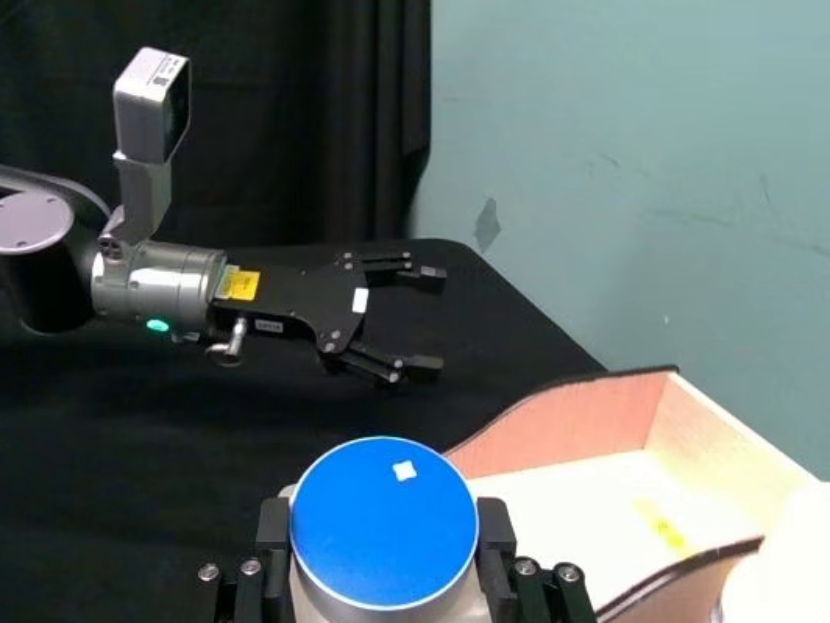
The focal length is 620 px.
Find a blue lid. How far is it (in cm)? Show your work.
Pixel: (384, 511)
Endpoints: (290, 523), (476, 523)
Size in the image = 476 - 290 = 186 px
True size ≈ 4.4 cm
Distance from the camera = focal length * true size / size in the image = 620 * 4.4 / 186 = 14.7 cm
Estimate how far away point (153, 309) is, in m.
0.39
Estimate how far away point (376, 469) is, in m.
0.15
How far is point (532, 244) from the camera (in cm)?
71.7
